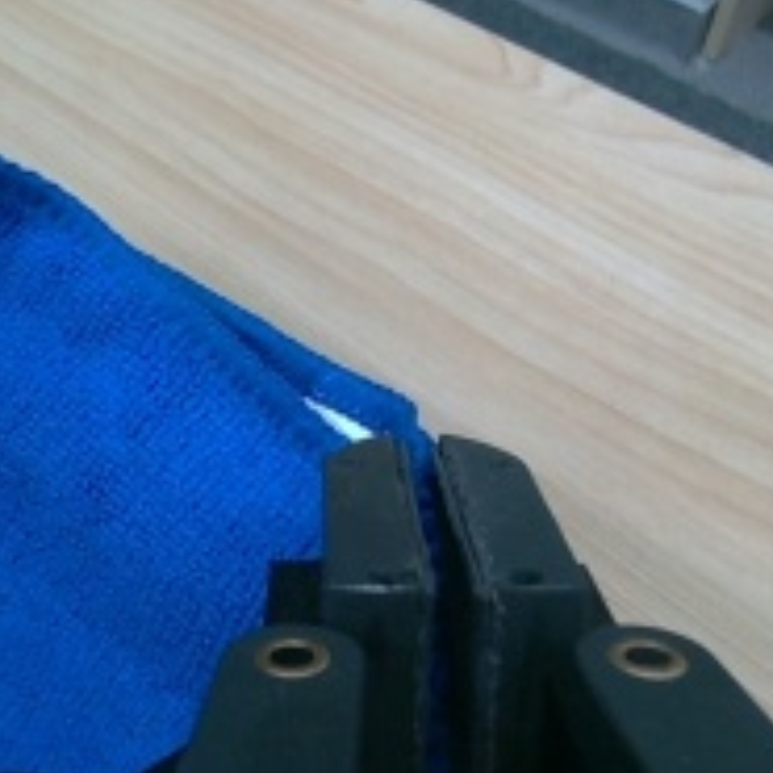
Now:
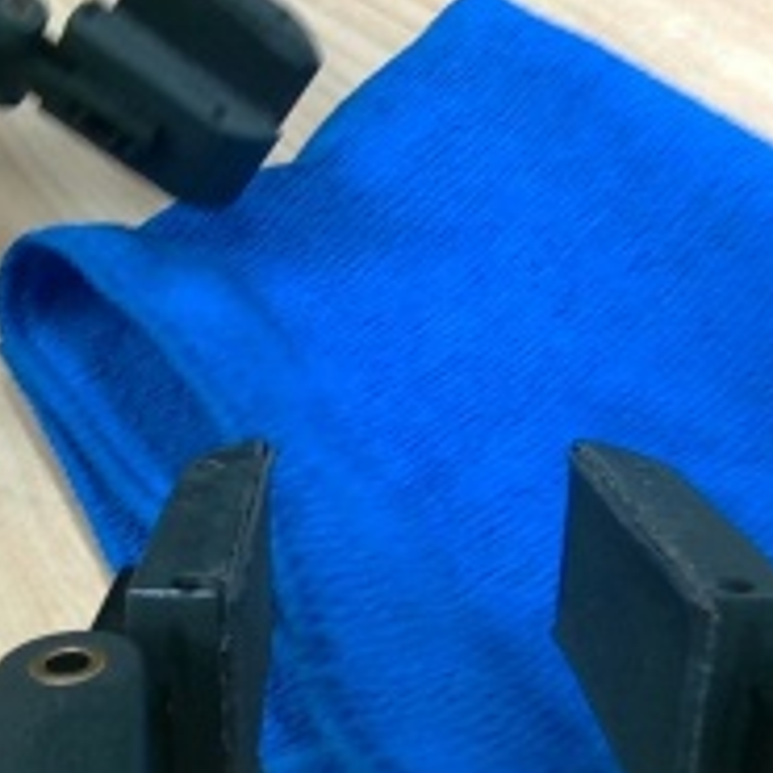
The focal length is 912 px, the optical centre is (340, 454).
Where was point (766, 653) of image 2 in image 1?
on the gripper
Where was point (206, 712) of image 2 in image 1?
on the gripper
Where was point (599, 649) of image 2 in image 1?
on the gripper
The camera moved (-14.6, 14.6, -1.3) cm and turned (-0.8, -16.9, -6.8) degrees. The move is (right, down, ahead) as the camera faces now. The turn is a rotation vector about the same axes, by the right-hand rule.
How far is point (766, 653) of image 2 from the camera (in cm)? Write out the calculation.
Same point in image 1: it moves with the camera, so can't triangulate
Depth by eye ≈ 7.0 cm
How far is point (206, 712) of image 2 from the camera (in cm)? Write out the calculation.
Same point in image 1: it moves with the camera, so can't triangulate
Depth by eye ≈ 7.2 cm
